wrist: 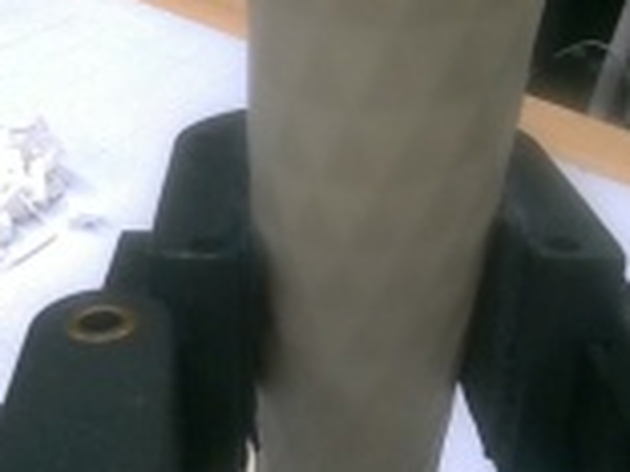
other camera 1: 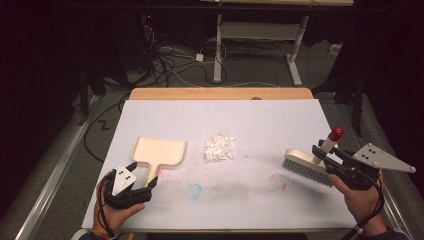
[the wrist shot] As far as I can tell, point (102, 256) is 36.9 cm from the camera.
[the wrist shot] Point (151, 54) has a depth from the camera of 51.7 cm.
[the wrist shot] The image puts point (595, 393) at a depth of 7.9 cm.
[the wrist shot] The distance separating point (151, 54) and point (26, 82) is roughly 7.9 cm.
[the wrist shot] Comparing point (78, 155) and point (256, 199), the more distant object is point (78, 155).
